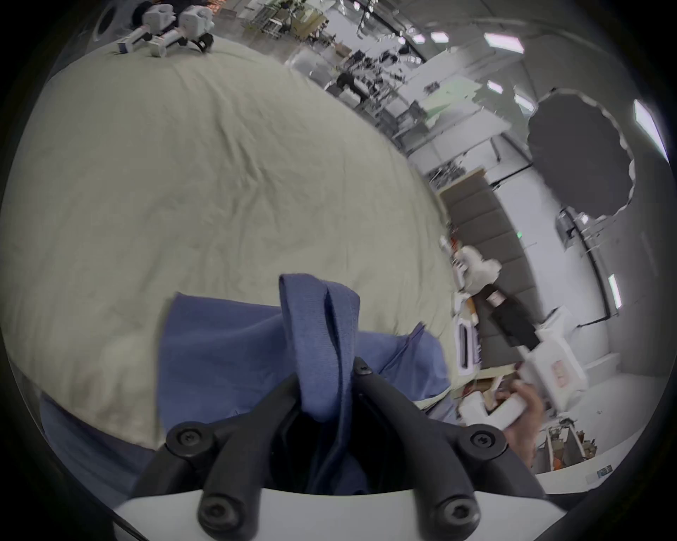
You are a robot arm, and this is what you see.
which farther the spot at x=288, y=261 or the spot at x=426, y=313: spot at x=426, y=313
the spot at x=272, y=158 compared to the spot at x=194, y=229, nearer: spot at x=194, y=229
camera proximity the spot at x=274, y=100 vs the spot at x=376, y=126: spot at x=274, y=100
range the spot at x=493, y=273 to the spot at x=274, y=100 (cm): 96.7
